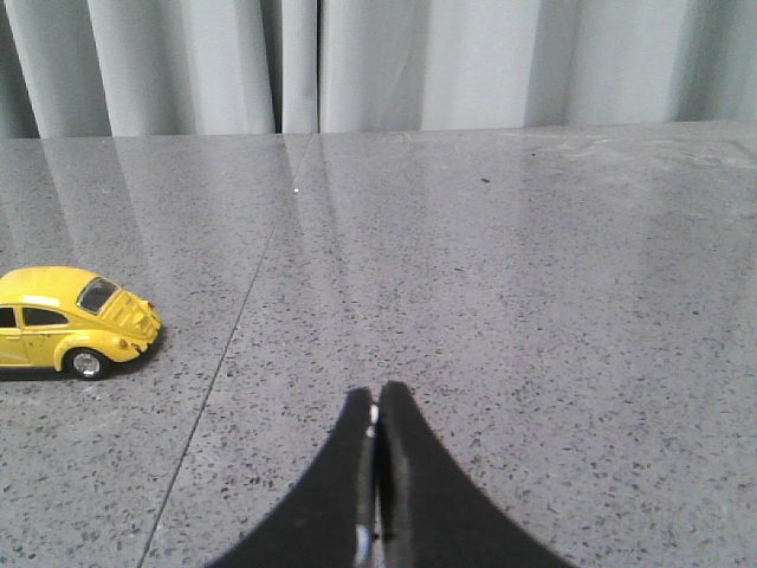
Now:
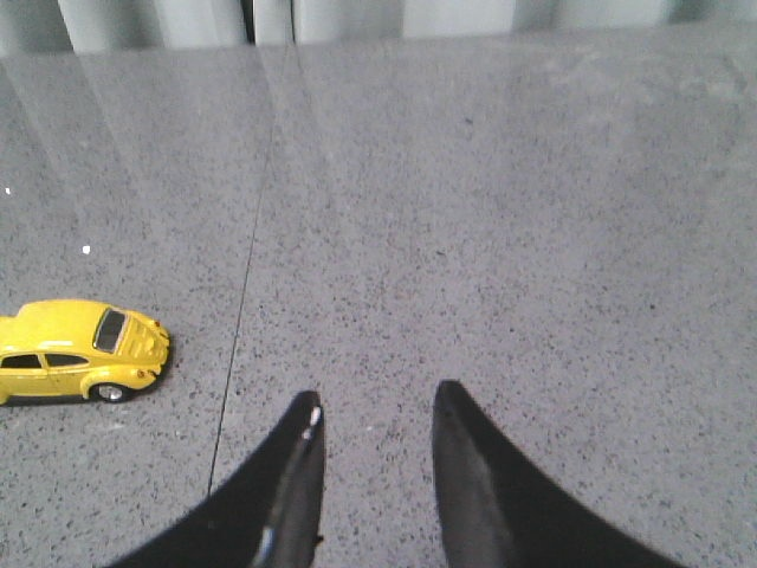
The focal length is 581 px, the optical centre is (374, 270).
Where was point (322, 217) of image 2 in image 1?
[335, 242]
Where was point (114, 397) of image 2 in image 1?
[89, 372]
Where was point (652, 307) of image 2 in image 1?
[695, 313]
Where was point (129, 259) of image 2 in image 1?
[132, 270]
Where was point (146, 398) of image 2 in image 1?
[125, 377]
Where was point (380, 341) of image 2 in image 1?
[392, 335]
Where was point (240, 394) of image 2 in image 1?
[232, 376]
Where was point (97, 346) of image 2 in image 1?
[81, 305]
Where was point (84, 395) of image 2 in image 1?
[57, 367]
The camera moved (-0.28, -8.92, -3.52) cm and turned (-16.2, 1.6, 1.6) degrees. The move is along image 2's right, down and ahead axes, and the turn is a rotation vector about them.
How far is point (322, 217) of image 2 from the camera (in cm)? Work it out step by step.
Same point in image 1: (335, 242)
Lens distortion: small
With the camera's turn undone = (335, 242) rotated by (16.2, -1.6, -1.6) degrees = (313, 72)
Shift in y = 72 − 217 = -145 px
Pixels from centre = 72 − 270 = -198 px
Depth = (focal length × move down − pixels from centre × move ahead) / shift = (581 × (-8.92) − (-198) × (-3.52)) / (-145) = (-5182.52 − 696.96) / (-145) = -5879.48 / (-145) = 40.5 cm
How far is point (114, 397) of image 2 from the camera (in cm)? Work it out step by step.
Same point in image 1: (89, 372)
Lens distortion: small
With the camera's turn undone = (89, 372) rotated by (16.2, -1.6, -1.6) degrees = (73, 215)
Shift in y = 215 − 397 = -182 px
Pixels from centre = 215 − 270 = -55 px
Depth = (focal length × move down − pixels from centre × move ahead) / shift = (581 × (-8.92) − (-55) × (-3.52)) / (-182) = (-5182.52 − 193.6) / (-182) = -5376.12 / (-182) = 29.5 cm
